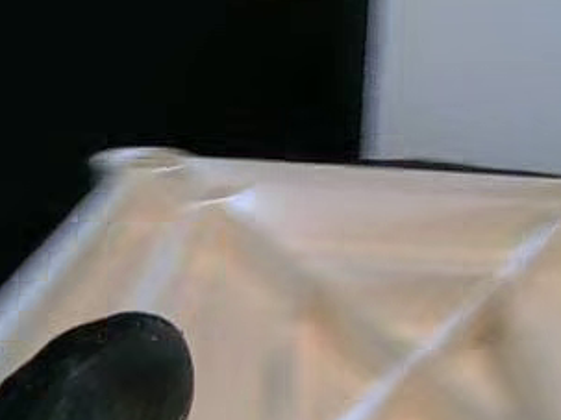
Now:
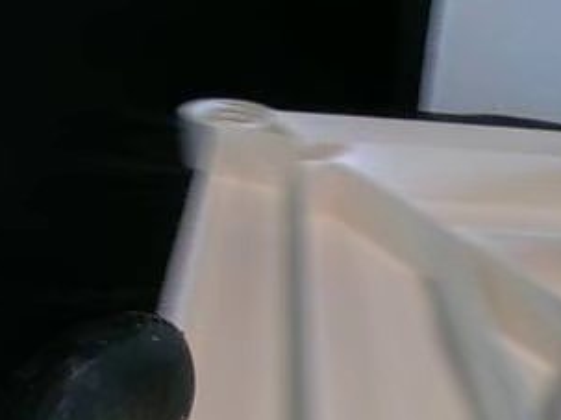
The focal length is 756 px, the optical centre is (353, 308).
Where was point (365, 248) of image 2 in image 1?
[235, 283]
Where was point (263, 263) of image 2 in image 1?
[130, 295]
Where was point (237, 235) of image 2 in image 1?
[117, 271]
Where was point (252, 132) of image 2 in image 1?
[154, 177]
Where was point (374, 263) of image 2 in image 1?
[239, 297]
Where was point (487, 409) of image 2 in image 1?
out of view
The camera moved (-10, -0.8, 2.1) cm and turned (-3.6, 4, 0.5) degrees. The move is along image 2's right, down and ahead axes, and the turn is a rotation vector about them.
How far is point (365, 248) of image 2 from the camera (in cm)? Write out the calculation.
Same point in image 1: (235, 283)
Lens distortion: small
Corrected for the turn = (235, 283) rotated by (3.6, -4, -0.5) degrees = (179, 236)
Shift in x = 179 - 365 = -186 px
Pixels from centre = 179 - 353 = -174 px
Depth = (focal length * move right - pixels from centre * move ahead) / shift = (756 * (-10) - (-174) * 2.1) / (-186) = (-7560 - (-365.4)) / (-186) = -7194.6 / (-186) = 38.7 cm
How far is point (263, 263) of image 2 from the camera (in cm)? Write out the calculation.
Same point in image 1: (130, 295)
Lens distortion: small
Corrected for the turn = (130, 295) rotated by (3.6, -4, -0.5) degrees = (70, 249)
Shift in x = 70 - 263 = -193 px
Pixels from centre = 70 - 353 = -283 px
Depth = (focal length * move right - pixels from centre * move ahead) / shift = (756 * (-10) - (-283) * 2.1) / (-193) = (-7560 - (-594.3)) / (-193) = -6965.7 / (-193) = 36.1 cm
